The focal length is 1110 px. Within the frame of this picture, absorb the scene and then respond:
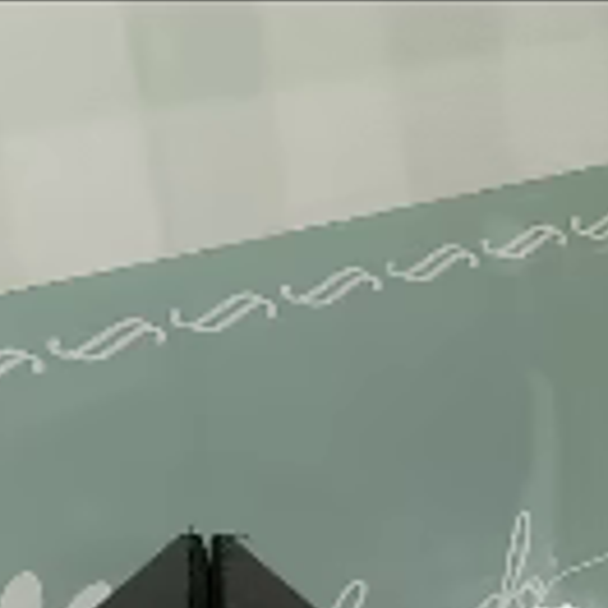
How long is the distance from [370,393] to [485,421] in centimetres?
4.4

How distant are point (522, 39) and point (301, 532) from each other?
16.5cm

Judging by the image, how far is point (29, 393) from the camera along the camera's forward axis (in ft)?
0.94

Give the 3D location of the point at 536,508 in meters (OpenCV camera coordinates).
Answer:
(0.077, 0.068, 0.369)

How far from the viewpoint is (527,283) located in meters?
0.36

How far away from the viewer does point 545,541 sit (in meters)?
0.37

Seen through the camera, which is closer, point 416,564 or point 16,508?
point 16,508

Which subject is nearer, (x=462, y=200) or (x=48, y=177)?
(x=48, y=177)

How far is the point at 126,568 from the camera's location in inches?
11.90

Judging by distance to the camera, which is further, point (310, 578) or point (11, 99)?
point (310, 578)

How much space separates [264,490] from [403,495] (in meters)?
0.05

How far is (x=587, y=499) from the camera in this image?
379mm

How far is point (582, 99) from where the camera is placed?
1.200ft

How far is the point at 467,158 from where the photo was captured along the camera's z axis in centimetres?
34.7

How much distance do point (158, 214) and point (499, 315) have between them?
0.12 m

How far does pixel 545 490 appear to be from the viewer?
0.37m

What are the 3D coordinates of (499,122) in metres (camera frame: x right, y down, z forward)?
(0.060, -0.056, 0.352)

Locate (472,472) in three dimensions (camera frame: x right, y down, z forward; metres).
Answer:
(0.054, 0.054, 0.356)

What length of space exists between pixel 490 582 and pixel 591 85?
163 mm

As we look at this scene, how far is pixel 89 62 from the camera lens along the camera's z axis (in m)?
0.29

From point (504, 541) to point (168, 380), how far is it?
0.431ft
